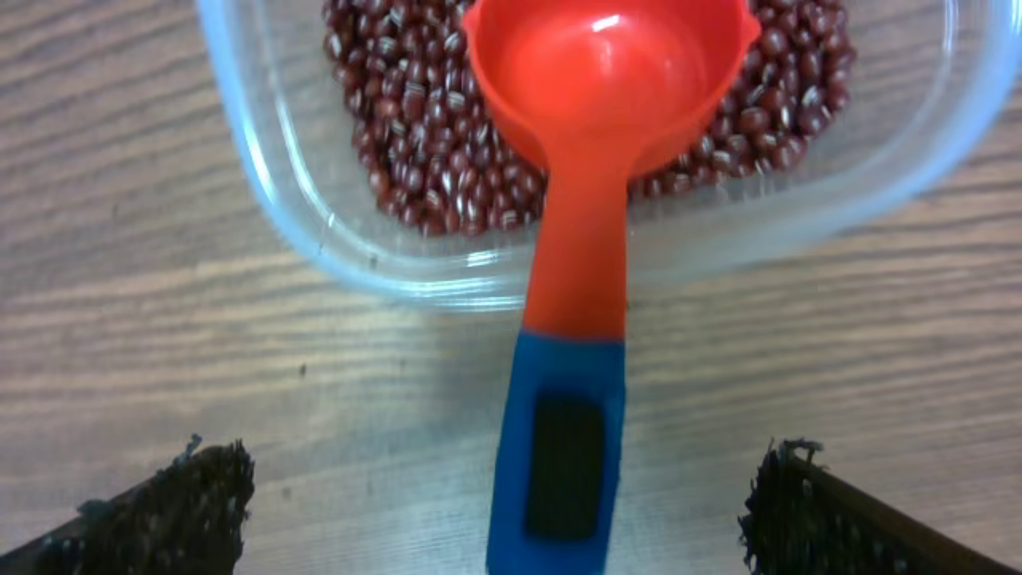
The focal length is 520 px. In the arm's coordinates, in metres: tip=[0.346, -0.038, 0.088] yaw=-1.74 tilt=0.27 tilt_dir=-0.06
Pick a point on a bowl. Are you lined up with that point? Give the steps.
Bowl: at (938, 45)
Spot straight below the gripper: (505, 474)
Offset right in the picture: about 0.136 m
Offset up in the picture: about 0.100 m
Picture right, in the arm's axes = (cos(yaw), sin(yaw)) = (cos(-1.74), sin(-1.74)) = (-0.168, -0.986)
Picture up, in the arm's axes = (-sin(yaw), cos(yaw)) = (0.986, -0.168)
Move = offset right * picture right + offset up * picture up = 0.136 * (-0.168, -0.986) + 0.100 * (0.986, -0.168) = (0.076, -0.151) m
New position = tip + move = (0.346, -0.038) + (0.076, -0.151) = (0.422, -0.189) m
Length of the move = sqrt(0.076^2 + (-0.151)^2) = 0.169 m
Lined up (within 0.02 m)? 0.169 >= 0.02, so no
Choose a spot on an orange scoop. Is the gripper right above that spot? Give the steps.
Orange scoop: at (604, 72)
Spot straight below the gripper: (505, 474)
Offset right in the picture: about 0.024 m
Offset up in the picture: about 0.085 m
Picture right, in the arm's axes = (cos(yaw), sin(yaw)) = (cos(-1.74), sin(-1.74)) = (-0.168, -0.986)
Picture up, in the arm's axes = (-sin(yaw), cos(yaw)) = (0.986, -0.168)
Move = offset right * picture right + offset up * picture up = 0.024 * (-0.168, -0.986) + 0.085 * (0.986, -0.168) = (0.080, -0.038) m
New position = tip + move = (0.346, -0.038) + (0.080, -0.038) = (0.426, -0.076) m
Length of the move = sqrt(0.080^2 + (-0.038)^2) = 0.089 m
Lined up (within 0.02 m)? 0.089 >= 0.02, so no
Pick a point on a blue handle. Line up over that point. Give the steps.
Blue handle: at (551, 513)
Spot straight below the gripper: (505, 474)
Offset right in the picture: about 0.008 m
Offset up in the picture: about -0.007 m
Picture right, in the arm's axes = (cos(yaw), sin(yaw)) = (cos(-1.74), sin(-1.74)) = (-0.168, -0.986)
Picture up, in the arm's axes = (-sin(yaw), cos(yaw)) = (0.986, -0.168)
Move = offset right * picture right + offset up * picture up = 0.008 * (-0.168, -0.986) + (-0.007) * (0.986, -0.168) = (-0.008, -0.007) m
New position = tip + move = (0.346, -0.038) + (-0.008, -0.007) = (0.338, -0.045) m
Length of the move = sqrt((-0.008)^2 + (-0.007)^2) = 0.011 m
Lined up already (within 0.02 m)? 0.011 < 0.02, so yes
